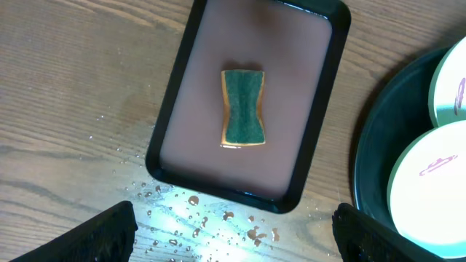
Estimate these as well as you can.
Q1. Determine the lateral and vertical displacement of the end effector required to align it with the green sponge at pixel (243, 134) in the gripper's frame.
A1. right 0.4 in, then down 2.3 in

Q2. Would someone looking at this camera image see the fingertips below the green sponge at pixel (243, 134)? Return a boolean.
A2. true

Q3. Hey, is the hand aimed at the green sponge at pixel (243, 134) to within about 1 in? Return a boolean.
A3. false

